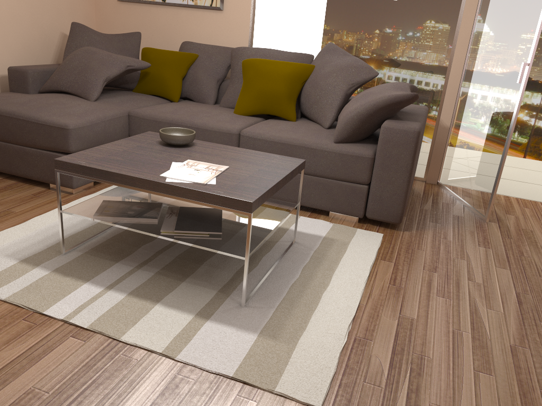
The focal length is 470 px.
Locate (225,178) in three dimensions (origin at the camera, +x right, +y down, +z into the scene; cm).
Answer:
(-23, -12, 237)

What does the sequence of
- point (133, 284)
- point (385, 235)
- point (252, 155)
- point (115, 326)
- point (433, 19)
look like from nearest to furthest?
point (115, 326) → point (133, 284) → point (252, 155) → point (385, 235) → point (433, 19)

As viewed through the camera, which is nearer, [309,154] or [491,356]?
[491,356]

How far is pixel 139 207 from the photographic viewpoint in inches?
103

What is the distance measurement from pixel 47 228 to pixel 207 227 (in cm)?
114

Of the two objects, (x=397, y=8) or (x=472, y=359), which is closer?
(x=472, y=359)

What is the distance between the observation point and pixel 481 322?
2.37 meters

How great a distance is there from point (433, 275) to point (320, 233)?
0.78m

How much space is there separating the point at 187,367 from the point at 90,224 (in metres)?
1.49

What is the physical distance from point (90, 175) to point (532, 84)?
7.45 meters

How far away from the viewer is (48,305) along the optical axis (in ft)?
7.09

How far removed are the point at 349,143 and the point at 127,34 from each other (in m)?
2.71

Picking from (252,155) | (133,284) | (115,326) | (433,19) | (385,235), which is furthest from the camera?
(433,19)

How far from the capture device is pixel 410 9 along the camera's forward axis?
423cm

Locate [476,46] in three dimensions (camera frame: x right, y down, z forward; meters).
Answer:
(1.76, -1.34, 4.02)

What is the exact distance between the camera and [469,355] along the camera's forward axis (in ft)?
6.92

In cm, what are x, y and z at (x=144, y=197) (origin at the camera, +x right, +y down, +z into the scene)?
(-76, -3, 282)

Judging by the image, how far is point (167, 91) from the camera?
4.40m

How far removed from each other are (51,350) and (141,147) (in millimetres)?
1285

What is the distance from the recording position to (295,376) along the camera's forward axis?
187 cm

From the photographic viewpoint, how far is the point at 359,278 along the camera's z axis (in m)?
2.66

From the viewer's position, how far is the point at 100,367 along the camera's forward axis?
72.1 inches

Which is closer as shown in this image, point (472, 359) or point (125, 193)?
point (472, 359)
